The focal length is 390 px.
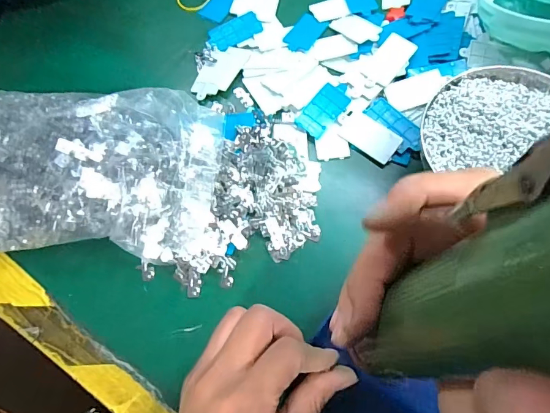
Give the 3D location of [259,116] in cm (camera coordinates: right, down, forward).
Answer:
(-1.6, -9.4, 40.3)

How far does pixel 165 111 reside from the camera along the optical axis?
36.2cm

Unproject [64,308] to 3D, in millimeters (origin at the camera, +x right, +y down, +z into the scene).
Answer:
(-184, 89, 350)

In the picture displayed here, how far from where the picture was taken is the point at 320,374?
0.244 m

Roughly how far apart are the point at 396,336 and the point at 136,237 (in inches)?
10.22

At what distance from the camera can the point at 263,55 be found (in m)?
0.432

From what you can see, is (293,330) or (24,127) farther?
(24,127)

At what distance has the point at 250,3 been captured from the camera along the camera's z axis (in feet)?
1.521

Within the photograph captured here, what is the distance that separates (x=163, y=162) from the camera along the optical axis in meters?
0.357

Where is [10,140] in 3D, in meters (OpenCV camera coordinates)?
(-0.236, -0.059, 0.353)

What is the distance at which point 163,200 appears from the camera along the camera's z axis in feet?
1.167

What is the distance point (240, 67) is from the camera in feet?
1.416

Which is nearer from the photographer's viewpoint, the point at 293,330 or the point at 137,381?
the point at 293,330

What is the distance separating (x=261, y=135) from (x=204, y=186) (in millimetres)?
79

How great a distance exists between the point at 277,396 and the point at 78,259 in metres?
0.242

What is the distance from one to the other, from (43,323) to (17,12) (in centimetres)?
33.8

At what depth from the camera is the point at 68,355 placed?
337 millimetres

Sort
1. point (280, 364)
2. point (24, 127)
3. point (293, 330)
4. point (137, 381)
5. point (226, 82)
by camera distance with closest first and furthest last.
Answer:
point (280, 364), point (293, 330), point (137, 381), point (24, 127), point (226, 82)

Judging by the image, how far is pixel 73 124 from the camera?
1.188 ft

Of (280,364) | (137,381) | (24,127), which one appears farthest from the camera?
(24,127)

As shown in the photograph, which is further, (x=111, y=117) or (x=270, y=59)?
(x=270, y=59)

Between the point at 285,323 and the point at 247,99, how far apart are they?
0.868ft

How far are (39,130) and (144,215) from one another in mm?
123
